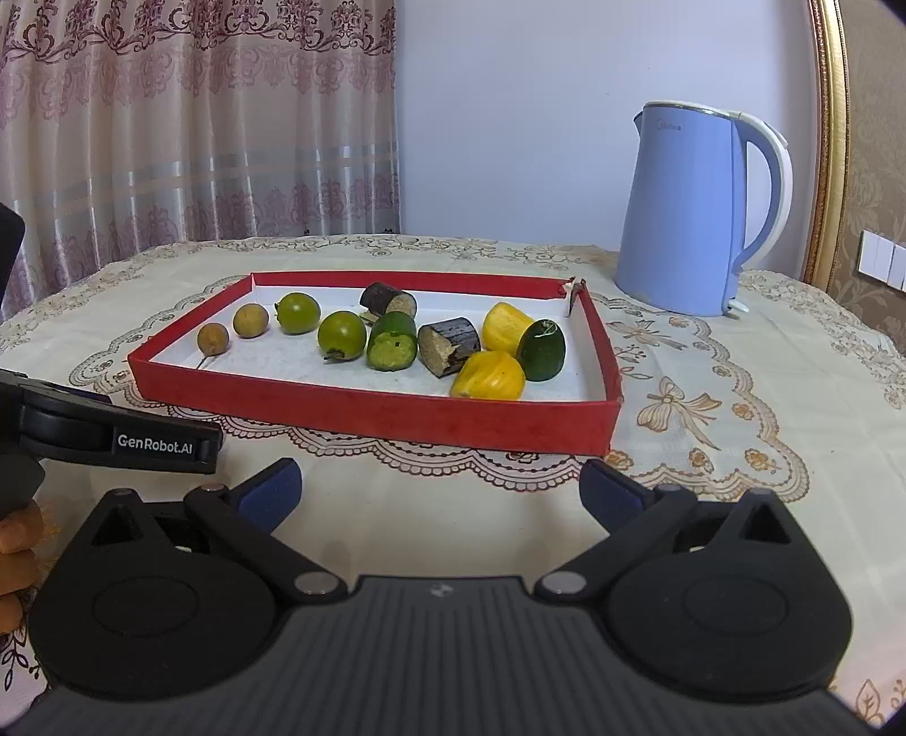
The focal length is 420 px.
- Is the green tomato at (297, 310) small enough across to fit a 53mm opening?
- Yes.
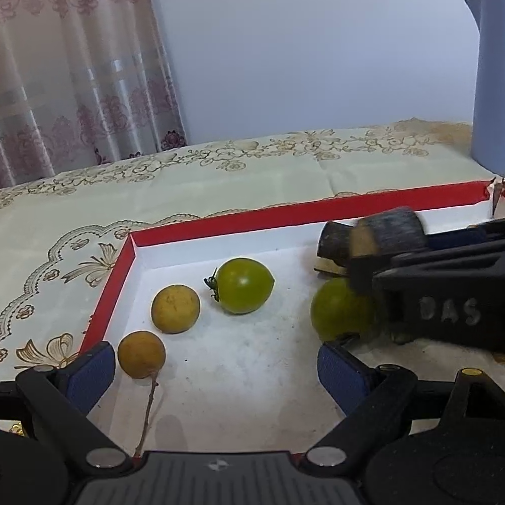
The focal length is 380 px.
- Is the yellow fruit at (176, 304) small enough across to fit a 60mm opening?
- Yes.
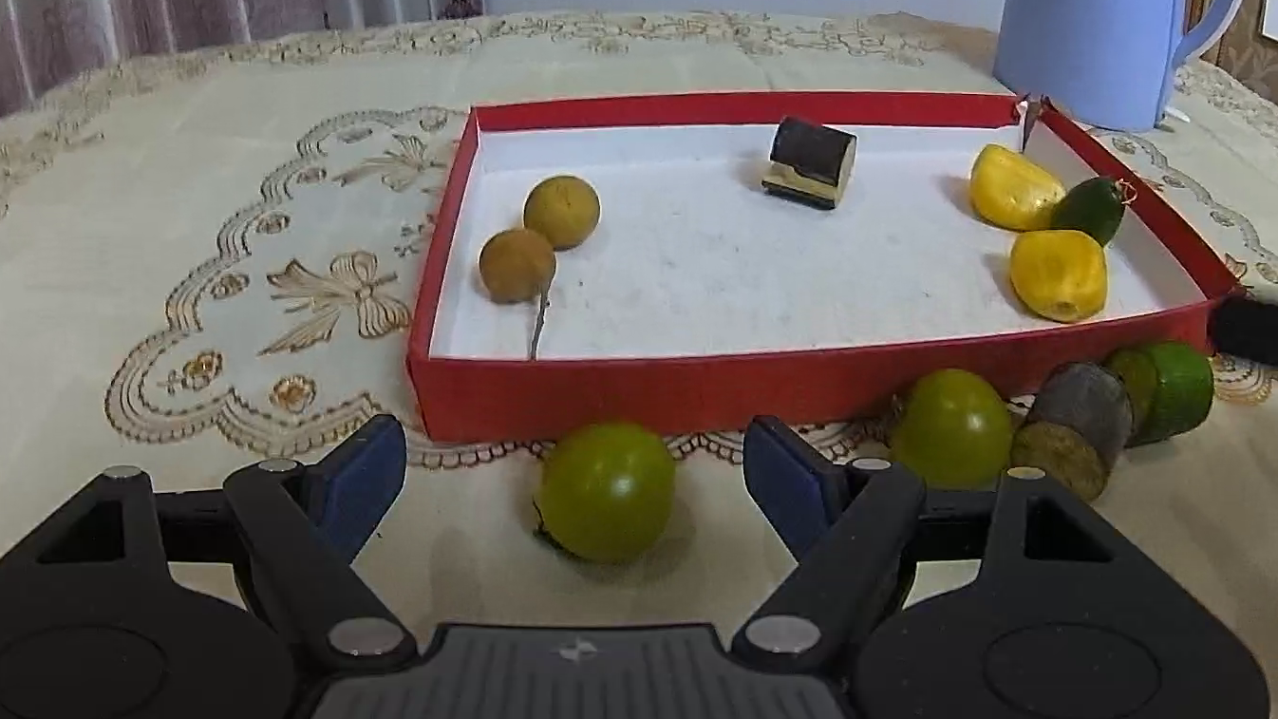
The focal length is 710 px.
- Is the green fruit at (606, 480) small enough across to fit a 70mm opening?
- Yes.
